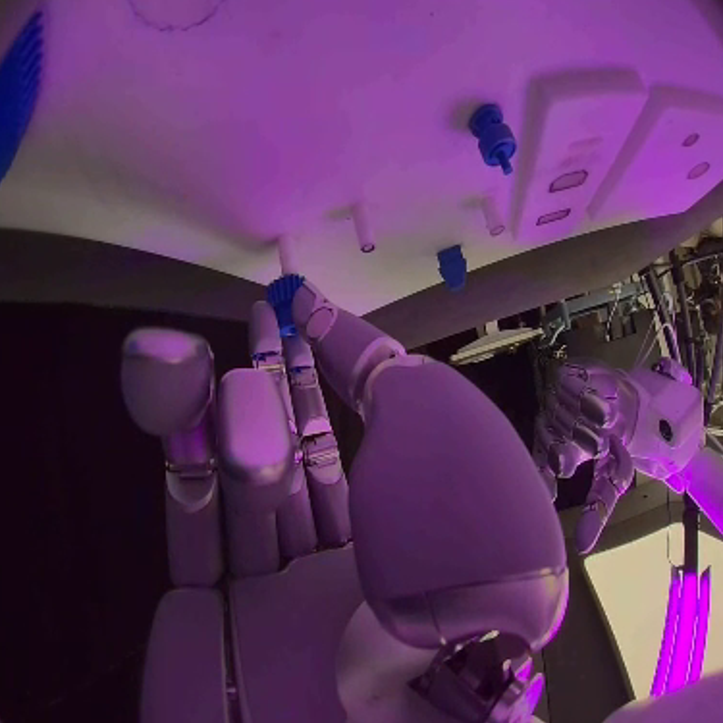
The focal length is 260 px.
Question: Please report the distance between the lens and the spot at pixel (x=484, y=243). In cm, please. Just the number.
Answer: 17.9

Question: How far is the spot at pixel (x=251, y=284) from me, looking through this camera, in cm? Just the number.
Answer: 16.5

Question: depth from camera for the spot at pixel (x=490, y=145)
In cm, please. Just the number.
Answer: 7.9

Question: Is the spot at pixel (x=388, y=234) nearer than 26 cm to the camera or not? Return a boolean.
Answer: true

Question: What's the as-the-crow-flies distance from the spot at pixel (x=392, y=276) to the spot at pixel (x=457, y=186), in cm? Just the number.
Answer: 9.7

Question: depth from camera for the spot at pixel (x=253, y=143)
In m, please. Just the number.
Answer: 0.069

